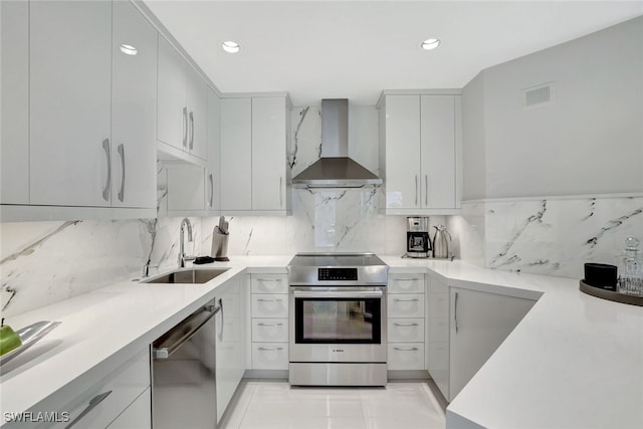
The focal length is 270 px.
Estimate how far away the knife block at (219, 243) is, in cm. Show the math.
Opposite edges: (217, 227), (216, 260)
Physical size ≈ 29.6 cm
Apparent size = sqrt((217 - 216)^2 + (260 - 227)^2) = 33 px
Depth = focal length * physical size / apparent size = 270 * 29.6 / 33 = 242.2 cm
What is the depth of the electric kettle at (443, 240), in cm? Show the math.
Opposite edges: (442, 225), (441, 258)
Physical size ≈ 32.5 cm
Apparent size = sqrt((442 - 441)^2 + (258 - 225)^2) = 33 px
Depth = focal length * physical size / apparent size = 270 * 32.5 / 33 = 265.9 cm
